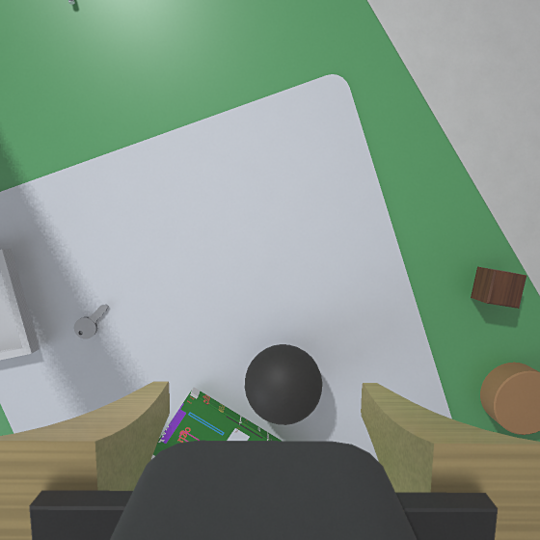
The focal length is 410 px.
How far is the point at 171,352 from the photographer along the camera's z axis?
1.238ft

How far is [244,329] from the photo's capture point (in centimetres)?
37.7

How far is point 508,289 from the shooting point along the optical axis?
0.349 m

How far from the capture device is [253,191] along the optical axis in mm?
362

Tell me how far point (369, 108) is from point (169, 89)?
0.176 m

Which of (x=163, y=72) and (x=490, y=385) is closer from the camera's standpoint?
(x=163, y=72)

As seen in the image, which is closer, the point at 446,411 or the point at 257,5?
the point at 257,5

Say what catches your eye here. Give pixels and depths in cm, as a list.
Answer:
- ball (283, 384): 31.7 cm
- key (89, 323): 36.8 cm
- block (499, 287): 34.9 cm
- cylinder (513, 397): 36.6 cm

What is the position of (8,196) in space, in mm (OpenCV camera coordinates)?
(-230, -65, 357)

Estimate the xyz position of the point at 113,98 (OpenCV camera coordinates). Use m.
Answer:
(-0.136, -0.148, 0.351)

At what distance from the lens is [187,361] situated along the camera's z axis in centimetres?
37.9

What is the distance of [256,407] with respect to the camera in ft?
1.076

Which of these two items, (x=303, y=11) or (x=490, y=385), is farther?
(x=490, y=385)

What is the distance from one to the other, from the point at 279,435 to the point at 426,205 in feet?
0.840

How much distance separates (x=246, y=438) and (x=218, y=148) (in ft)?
0.868

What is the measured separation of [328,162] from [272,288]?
0.406 ft

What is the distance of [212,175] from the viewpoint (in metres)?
0.359

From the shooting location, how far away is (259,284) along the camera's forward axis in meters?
0.372
